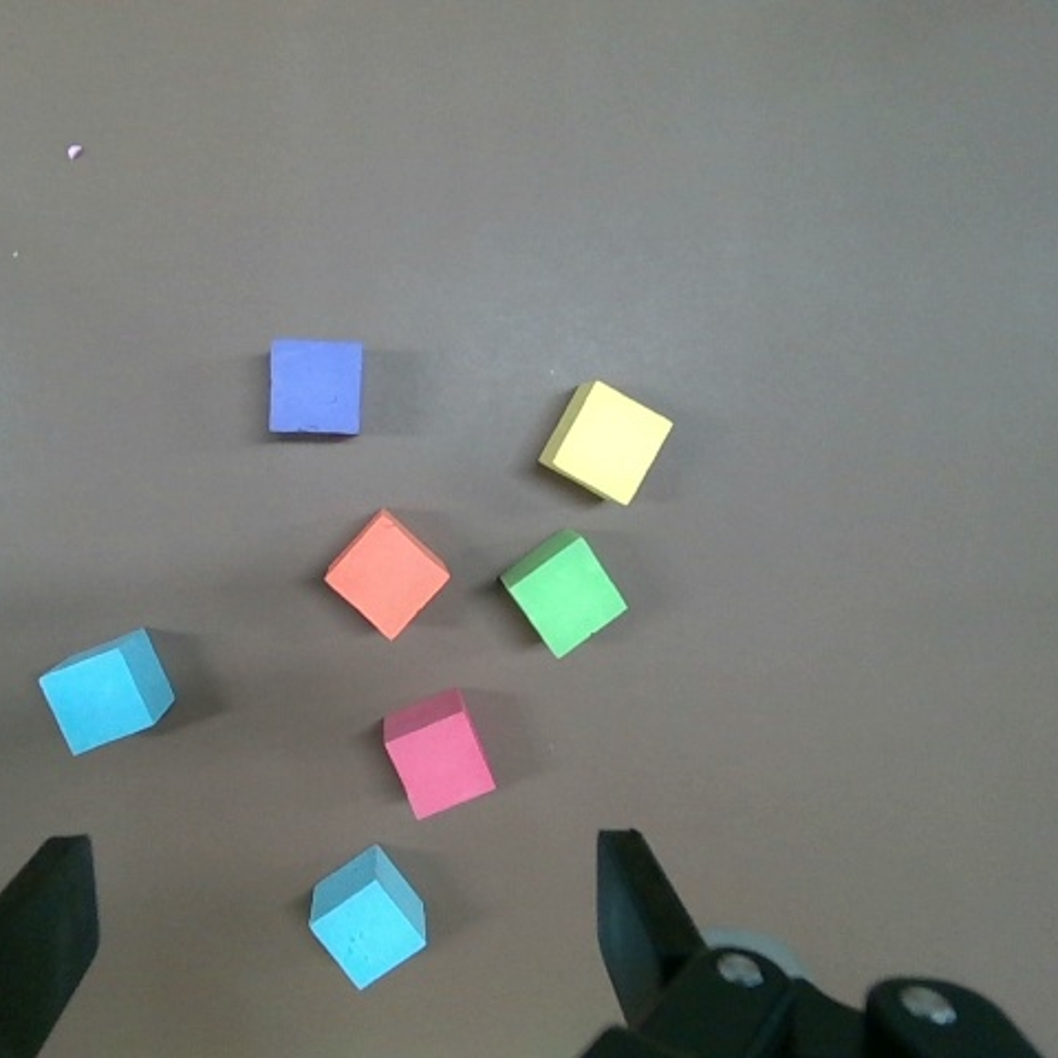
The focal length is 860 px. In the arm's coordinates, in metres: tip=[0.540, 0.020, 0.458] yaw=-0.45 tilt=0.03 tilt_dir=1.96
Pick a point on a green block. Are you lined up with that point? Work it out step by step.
Green block: pixel (563, 589)
Where the gripper would land: (395, 564)
Error right in the picture ≈ 0.109 m
Error up in the picture ≈ -0.017 m
Picture right, in the arm's axes = (cos(yaw), sin(yaw)) = (cos(-0.45), sin(-0.45)) = (0.900, -0.435)
Picture up, in the arm's axes = (-sin(yaw), cos(yaw)) = (0.435, 0.900)
Move = error right * picture right + error up * picture up = 0.109 * (0.900, -0.435) + (-0.017) * (0.435, 0.900) = (0.091, -0.063) m
Goal = tip + move = (0.540, 0.020) + (0.091, -0.063) = (0.631, -0.043) m
Distance to move = sqrt(0.091^2 + (-0.063)^2) = 0.111 m
Lined up (within 0.02 m)? 0.111 >= 0.02, so no
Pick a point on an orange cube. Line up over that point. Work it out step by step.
Orange cube: pixel (386, 574)
Where the gripper would land: (395, 564)
Error right in the picture ≈ -0.006 m
Error up in the picture ≈ -0.006 m
Picture right, in the arm's axes = (cos(yaw), sin(yaw)) = (cos(-0.45), sin(-0.45)) = (0.900, -0.435)
Picture up, in the arm's axes = (-sin(yaw), cos(yaw)) = (0.435, 0.900)
Move = error right * picture right + error up * picture up = -0.006 * (0.900, -0.435) + (-0.006) * (0.435, 0.900) = (-0.008, -0.003) m
Goal = tip + move = (0.540, 0.020) + (-0.008, -0.003) = (0.532, 0.017) m
Distance to move = sqrt((-0.008)^2 + (-0.003)^2) = 0.009 m
Lined up to begin with (within 0.02 m)? 0.009 < 0.02, so yes
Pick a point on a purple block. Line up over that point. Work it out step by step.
Purple block: pixel (314, 373)
Where the gripper would land: (395, 564)
Error right in the picture ≈ -0.052 m
Error up in the picture ≈ 0.125 m
Picture right, in the arm's axes = (cos(yaw), sin(yaw)) = (cos(-0.45), sin(-0.45)) = (0.900, -0.435)
Picture up, in the arm's axes = (-sin(yaw), cos(yaw)) = (0.435, 0.900)
Move = error right * picture right + error up * picture up = -0.052 * (0.900, -0.435) + 0.125 * (0.435, 0.900) = (0.008, 0.135) m
Goal = tip + move = (0.540, 0.020) + (0.008, 0.135) = (0.548, 0.155) m
Distance to move = sqrt(0.008^2 + 0.135^2) = 0.135 m
Lined up to begin with (within 0.02 m)? 0.135 >= 0.02, so no
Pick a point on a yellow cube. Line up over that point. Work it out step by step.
Yellow cube: pixel (607, 439)
Where the gripper would land: (395, 564)
Error right in the picture ≈ 0.138 m
Error up in the picture ≈ 0.080 m
Picture right, in the arm's axes = (cos(yaw), sin(yaw)) = (cos(-0.45), sin(-0.45)) = (0.900, -0.435)
Picture up, in the arm's axes = (-sin(yaw), cos(yaw)) = (0.435, 0.900)
Move = error right * picture right + error up * picture up = 0.138 * (0.900, -0.435) + 0.080 * (0.435, 0.900) = (0.159, 0.012) m
Goal = tip + move = (0.540, 0.020) + (0.159, 0.012) = (0.699, 0.032) m
Distance to move = sqrt(0.159^2 + 0.012^2) = 0.159 m
Lined up to begin with (within 0.02 m)? 0.159 >= 0.02, so no
